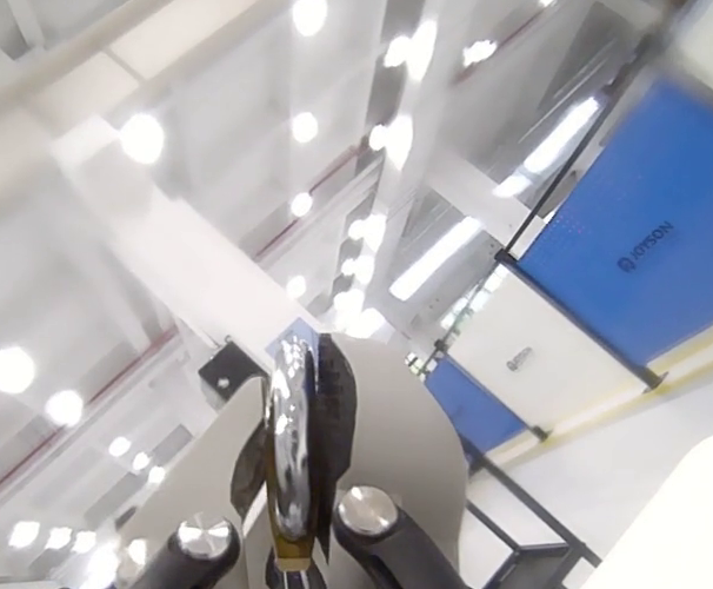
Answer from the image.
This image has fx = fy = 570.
I'd like to know how much farther the point at column 575, row 116 is than the point at column 191, row 87 from where the camera is.
~2.54 m.
Camera-to-point at column 278, row 160 range?
~4.72 m.
Range to the point at column 490, row 406?
~4.35 m.
I need to know: is the point at column 572, row 189 nearer the camera than the point at column 120, row 438 is? (Y/N)
Y.
Please tell me the depth of the point at column 712, row 173 as seen from the camera.
~2.41 m.
What is the distance between the point at column 490, row 406 and the point at column 278, row 160, measured point to point?
~2.56 m.
